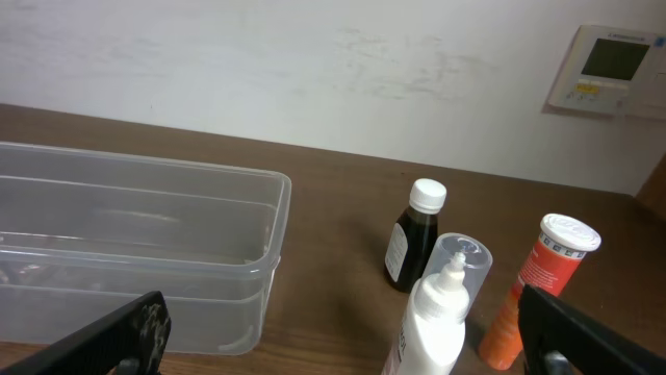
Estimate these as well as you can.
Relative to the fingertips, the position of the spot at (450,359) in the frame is lower.
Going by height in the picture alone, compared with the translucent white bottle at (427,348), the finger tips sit higher.
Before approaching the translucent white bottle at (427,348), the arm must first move 2.0 inches right and 3.0 inches down.
